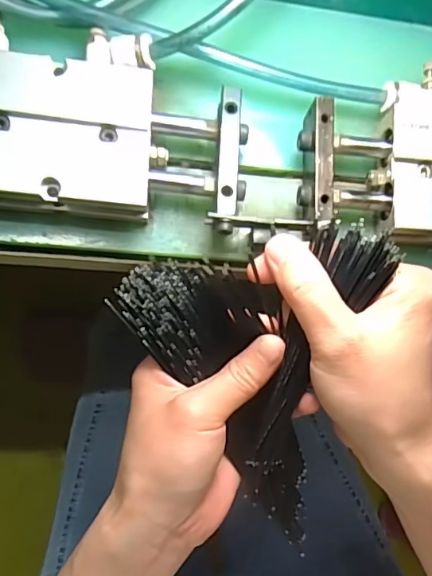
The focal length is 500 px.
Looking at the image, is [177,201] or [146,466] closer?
[146,466]

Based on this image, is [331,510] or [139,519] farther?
[331,510]

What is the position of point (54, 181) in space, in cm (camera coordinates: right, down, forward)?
(-6.1, -3.8, 21.0)

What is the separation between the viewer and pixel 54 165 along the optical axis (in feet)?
0.692

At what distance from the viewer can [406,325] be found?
0.200 m

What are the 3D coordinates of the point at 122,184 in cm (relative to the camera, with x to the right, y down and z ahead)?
(-3.6, -3.8, 21.1)

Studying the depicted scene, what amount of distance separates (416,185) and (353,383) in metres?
0.094

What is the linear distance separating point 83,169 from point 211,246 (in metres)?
0.059

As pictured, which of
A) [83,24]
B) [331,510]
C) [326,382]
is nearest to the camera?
[326,382]

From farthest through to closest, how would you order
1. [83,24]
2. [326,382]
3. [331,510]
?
1. [331,510]
2. [83,24]
3. [326,382]

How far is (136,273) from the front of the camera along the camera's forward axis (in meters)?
0.235

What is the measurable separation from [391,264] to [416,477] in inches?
3.59

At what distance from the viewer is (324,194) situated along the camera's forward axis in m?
0.220

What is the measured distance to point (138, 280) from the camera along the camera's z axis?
0.765 ft

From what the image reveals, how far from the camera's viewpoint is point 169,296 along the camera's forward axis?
0.229 meters

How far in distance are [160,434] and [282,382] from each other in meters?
0.058

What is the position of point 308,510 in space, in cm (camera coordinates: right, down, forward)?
(7.5, 18.1, 38.1)

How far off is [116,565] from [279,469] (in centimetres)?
8.9

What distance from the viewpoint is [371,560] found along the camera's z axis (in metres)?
0.381

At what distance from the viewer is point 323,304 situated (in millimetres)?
199

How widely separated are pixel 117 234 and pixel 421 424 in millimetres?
153

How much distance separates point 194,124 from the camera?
0.739ft

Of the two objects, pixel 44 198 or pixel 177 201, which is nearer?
pixel 44 198
